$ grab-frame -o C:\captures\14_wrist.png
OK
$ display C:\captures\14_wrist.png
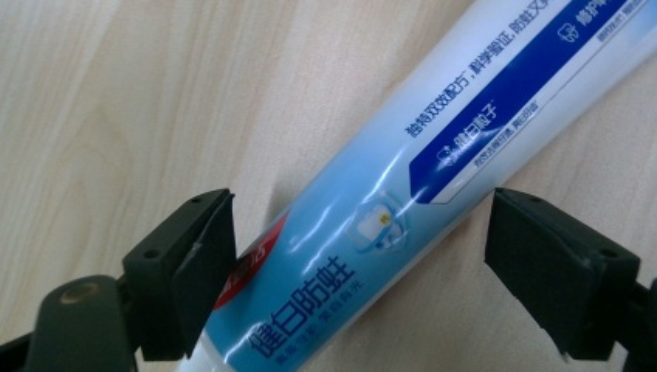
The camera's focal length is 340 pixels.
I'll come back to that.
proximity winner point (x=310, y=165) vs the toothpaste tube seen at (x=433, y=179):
The toothpaste tube seen at (x=433, y=179).
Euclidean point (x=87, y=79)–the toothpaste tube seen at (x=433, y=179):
0.15 metres.
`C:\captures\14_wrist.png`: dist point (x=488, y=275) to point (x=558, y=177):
0.04 metres.
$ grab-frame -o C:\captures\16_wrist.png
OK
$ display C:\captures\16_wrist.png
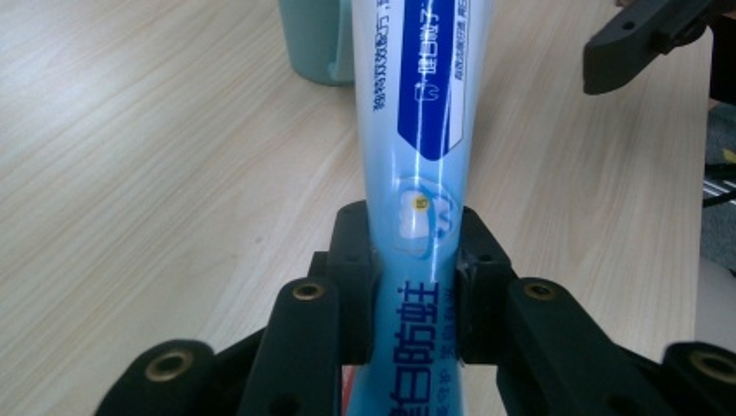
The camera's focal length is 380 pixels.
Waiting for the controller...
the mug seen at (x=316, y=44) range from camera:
0.24 metres.
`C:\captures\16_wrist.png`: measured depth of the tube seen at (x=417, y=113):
0.08 metres.
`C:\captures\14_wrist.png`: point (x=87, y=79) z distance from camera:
0.14 metres.
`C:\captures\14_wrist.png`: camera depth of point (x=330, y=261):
0.09 metres.
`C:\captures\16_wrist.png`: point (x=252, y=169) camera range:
0.23 metres.
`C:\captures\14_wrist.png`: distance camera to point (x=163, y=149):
0.14 metres.
